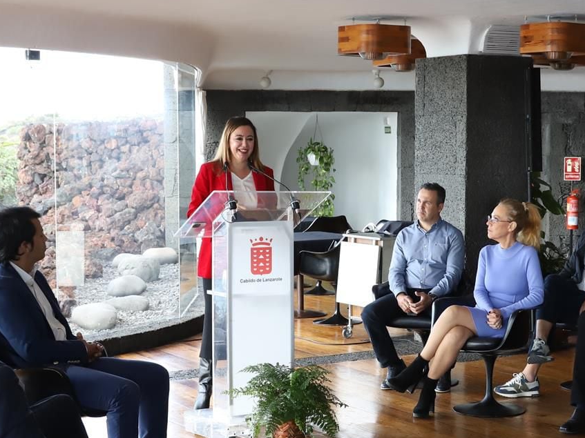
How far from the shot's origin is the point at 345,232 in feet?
36.4

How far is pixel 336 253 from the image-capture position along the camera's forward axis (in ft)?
33.5

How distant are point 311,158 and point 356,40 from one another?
6.27m

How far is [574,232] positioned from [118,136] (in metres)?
6.36

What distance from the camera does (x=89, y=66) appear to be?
27.9 ft

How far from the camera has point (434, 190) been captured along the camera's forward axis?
6.87 metres

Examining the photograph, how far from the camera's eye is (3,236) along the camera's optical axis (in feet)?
14.6

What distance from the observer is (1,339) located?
14.8ft

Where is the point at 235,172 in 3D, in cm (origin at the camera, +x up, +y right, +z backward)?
(26, -32, -629)

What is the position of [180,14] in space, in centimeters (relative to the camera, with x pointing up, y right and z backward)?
(146, -79, -803)

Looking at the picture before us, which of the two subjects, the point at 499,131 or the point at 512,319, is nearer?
the point at 512,319

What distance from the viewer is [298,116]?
47.8ft

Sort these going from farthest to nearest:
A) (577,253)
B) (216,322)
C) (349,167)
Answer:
1. (349,167)
2. (577,253)
3. (216,322)

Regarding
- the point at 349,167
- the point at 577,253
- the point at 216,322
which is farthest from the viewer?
the point at 349,167

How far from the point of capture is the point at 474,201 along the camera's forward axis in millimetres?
8157

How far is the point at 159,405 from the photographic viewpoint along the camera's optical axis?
5.01 m

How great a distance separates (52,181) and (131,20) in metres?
1.37

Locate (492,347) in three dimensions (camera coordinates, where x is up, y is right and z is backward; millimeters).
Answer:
(-725, 1125, -6133)

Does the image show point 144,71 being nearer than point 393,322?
No

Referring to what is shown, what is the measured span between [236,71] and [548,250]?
4.70 meters

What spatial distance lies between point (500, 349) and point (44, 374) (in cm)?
269

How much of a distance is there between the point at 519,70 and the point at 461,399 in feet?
9.20

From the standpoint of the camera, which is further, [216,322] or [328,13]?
[328,13]
